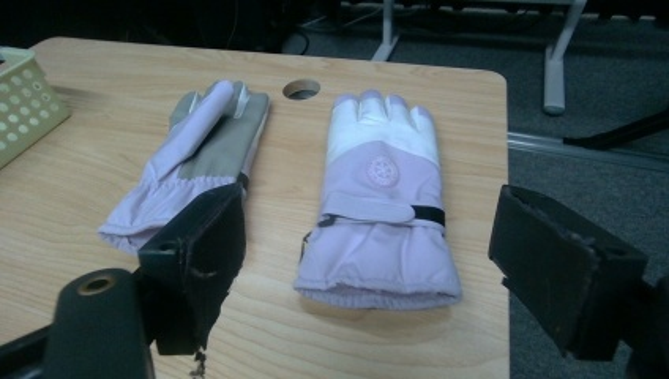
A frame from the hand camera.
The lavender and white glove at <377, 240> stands 0.039 meters high.
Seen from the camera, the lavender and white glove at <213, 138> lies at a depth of 0.355 meters.
